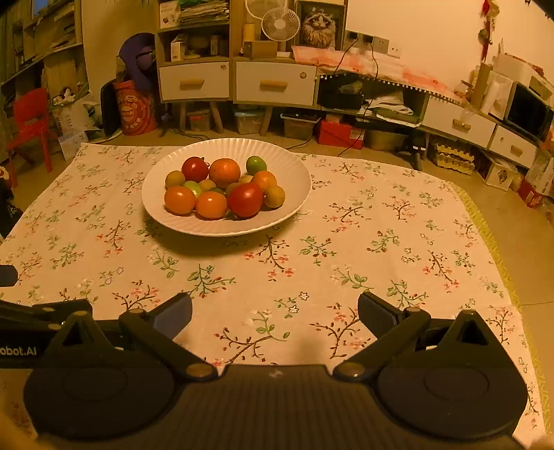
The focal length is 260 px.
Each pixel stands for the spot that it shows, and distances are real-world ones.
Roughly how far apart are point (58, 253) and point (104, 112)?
1.281m

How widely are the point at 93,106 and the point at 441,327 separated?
1.866 m

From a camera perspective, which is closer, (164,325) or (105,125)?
(164,325)

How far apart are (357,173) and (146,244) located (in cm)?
32.8

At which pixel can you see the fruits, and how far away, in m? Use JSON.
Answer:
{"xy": [222, 183], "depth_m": 0.323}

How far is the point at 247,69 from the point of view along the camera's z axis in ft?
3.200

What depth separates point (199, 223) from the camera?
26.6cm

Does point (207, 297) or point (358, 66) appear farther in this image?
point (358, 66)

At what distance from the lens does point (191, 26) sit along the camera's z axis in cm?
83.6

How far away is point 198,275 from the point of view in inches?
9.87

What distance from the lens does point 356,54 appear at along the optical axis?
99.5cm

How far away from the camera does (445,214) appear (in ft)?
1.094

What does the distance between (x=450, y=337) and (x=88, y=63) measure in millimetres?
2102

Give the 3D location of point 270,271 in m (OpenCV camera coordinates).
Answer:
(-0.005, 0.036, 0.256)

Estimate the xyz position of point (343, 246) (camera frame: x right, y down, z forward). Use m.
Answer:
(0.078, 0.012, 0.283)

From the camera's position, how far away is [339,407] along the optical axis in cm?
4.3

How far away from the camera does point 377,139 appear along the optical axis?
1.172m

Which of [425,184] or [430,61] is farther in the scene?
[430,61]
